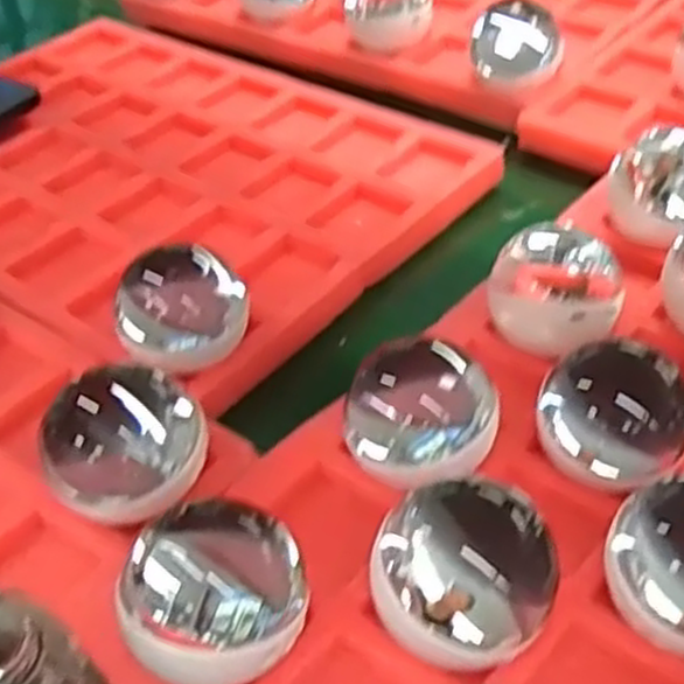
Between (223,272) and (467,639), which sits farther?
(223,272)

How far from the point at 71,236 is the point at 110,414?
276mm

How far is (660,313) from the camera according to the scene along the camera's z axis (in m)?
0.554

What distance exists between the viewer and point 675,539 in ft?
1.222

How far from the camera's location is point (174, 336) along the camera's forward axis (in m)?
0.525

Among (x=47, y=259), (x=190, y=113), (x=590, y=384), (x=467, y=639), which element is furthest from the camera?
(x=190, y=113)

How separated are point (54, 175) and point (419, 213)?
0.301 metres

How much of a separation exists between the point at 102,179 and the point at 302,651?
460mm

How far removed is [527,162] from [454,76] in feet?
0.329

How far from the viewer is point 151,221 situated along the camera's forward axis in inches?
27.07

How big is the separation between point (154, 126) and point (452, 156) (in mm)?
259

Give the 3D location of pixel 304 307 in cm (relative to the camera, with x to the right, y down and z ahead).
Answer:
(-2.3, -2.2, 58.9)

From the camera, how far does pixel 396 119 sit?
757mm

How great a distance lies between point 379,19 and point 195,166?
23.5 cm

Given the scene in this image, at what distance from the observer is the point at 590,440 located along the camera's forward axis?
0.435 m

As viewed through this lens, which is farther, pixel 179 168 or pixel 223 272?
pixel 179 168

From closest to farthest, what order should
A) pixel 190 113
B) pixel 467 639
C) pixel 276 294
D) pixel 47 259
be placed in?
pixel 467 639 → pixel 276 294 → pixel 47 259 → pixel 190 113

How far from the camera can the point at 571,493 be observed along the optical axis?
45.0 centimetres

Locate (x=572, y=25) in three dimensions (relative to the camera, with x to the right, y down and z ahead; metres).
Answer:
(0.219, -0.299, 0.861)

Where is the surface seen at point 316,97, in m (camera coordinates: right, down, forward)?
(-0.020, -0.211, 0.800)

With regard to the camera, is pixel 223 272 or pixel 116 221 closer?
pixel 223 272

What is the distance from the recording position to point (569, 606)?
40.4cm

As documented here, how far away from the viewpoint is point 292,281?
0.606 meters
